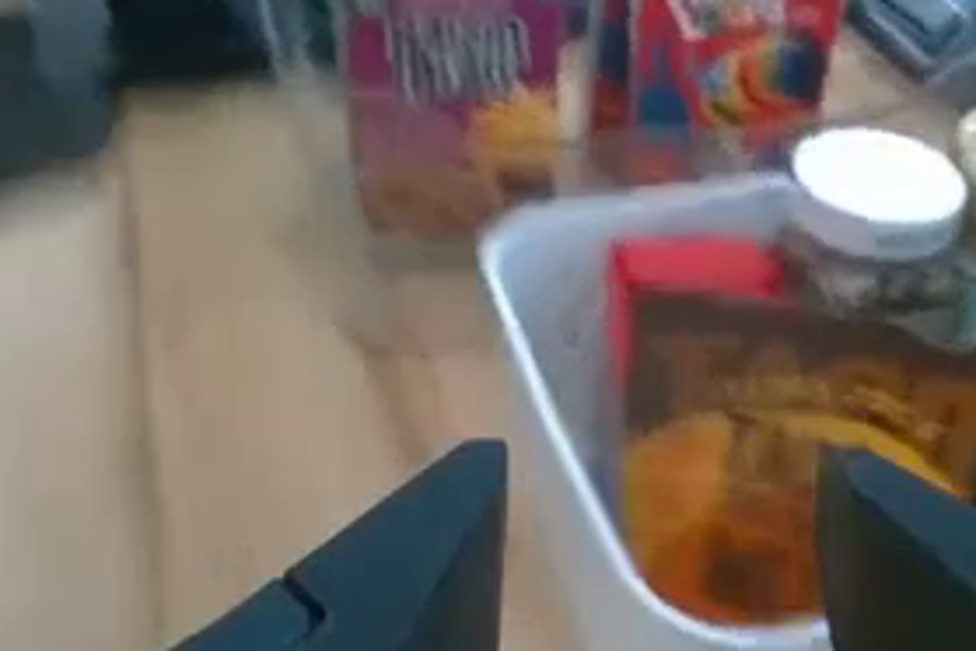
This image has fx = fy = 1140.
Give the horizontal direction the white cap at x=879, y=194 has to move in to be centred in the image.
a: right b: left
b
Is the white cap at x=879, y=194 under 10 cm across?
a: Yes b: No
a
